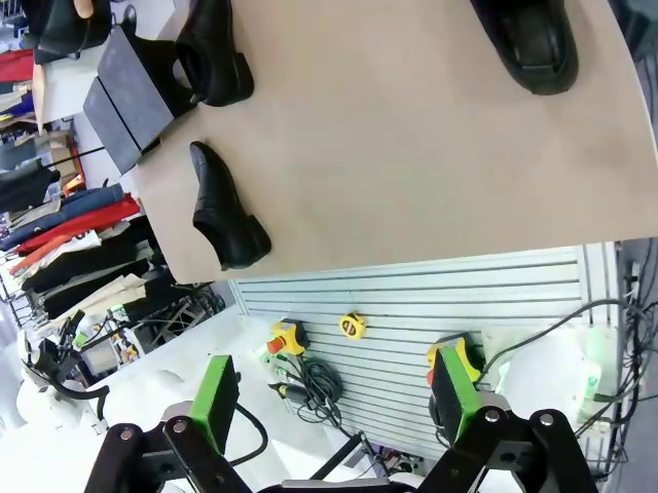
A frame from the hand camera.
Does pixel (617,271) lie beyond 20 cm of the camera?
=> Yes.
Say which is nearer to the lens: pixel (573,154) or pixel (24,89).
=> pixel (573,154)
Is pixel (510,295) farther from the camera than pixel (115,230)?
=> No.
does pixel (444,190) sit closer to the lens than pixel (547,472) does
=> No.
Please give distance of pixel (617,271) from pixel (444,190). I need it in cm.
=> 29.3
Quick check: how far is pixel (24,89) from pixel (547,472) in cm?
=> 513.5
